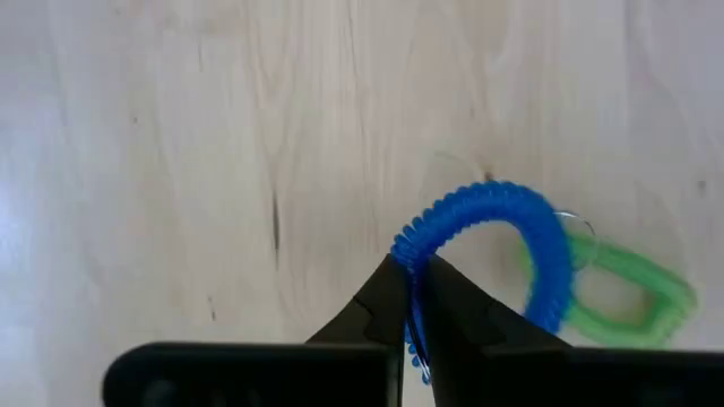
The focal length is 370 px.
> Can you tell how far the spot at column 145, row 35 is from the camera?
16 centimetres.
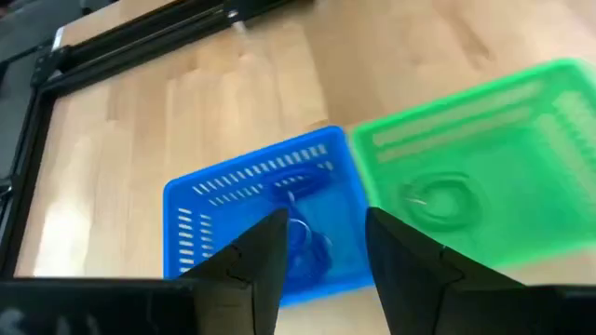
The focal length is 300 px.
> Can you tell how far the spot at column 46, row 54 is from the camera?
46 centimetres.
